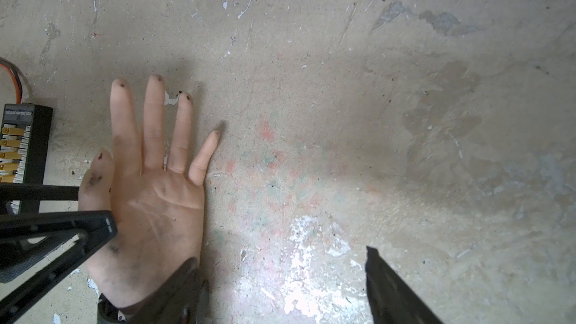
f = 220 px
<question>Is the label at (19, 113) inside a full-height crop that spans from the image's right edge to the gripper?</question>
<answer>No</answer>
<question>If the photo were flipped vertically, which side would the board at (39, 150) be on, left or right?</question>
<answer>Left</answer>
